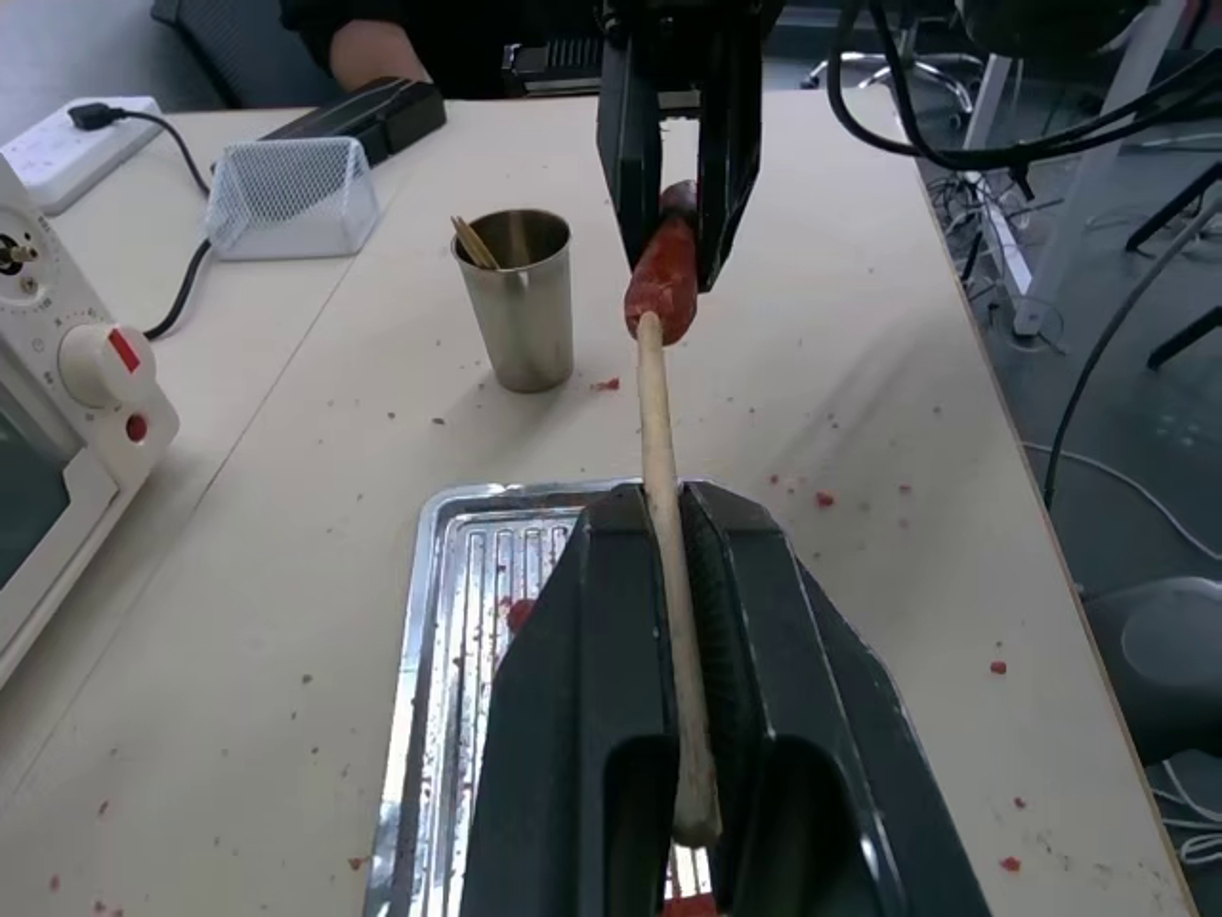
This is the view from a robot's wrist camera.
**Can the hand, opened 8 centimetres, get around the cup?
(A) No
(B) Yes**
B

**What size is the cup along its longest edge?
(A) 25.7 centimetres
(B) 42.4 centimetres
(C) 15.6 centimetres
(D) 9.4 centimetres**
D

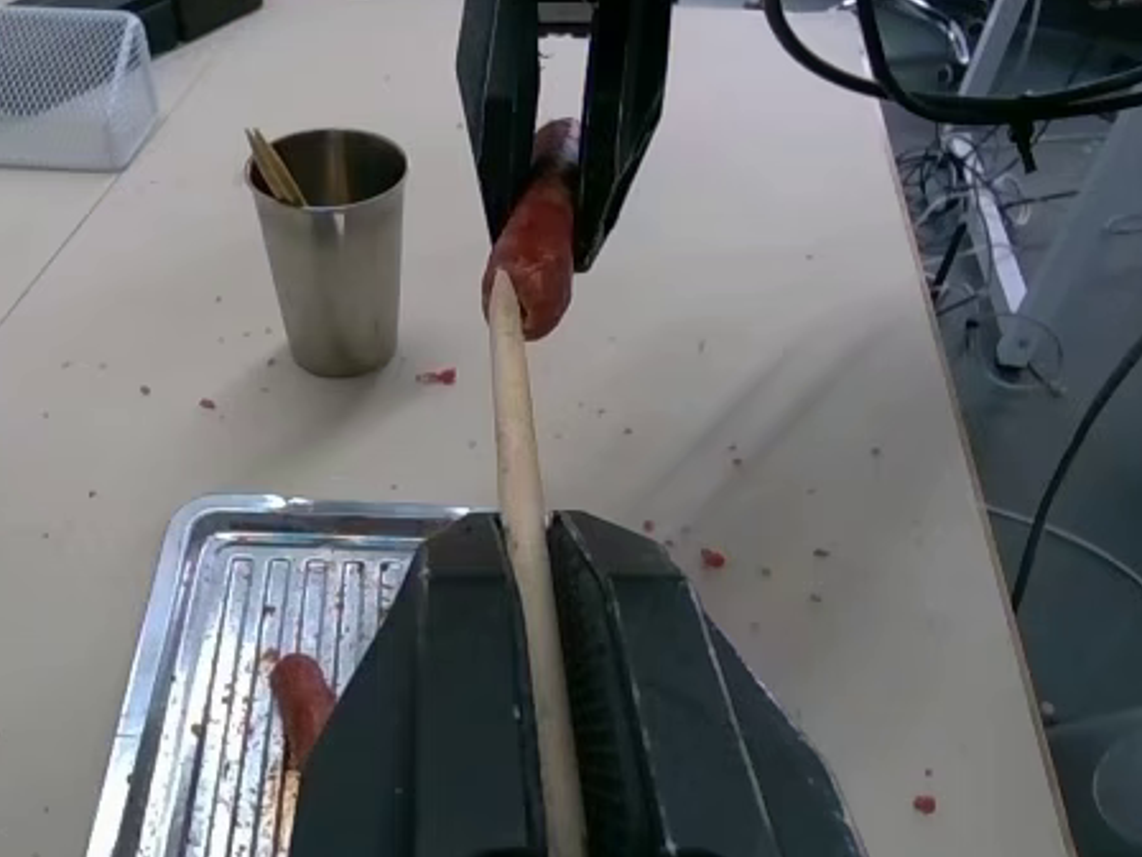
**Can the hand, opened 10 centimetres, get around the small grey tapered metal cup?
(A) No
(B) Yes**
B

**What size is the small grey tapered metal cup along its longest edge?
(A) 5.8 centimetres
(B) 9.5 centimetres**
B

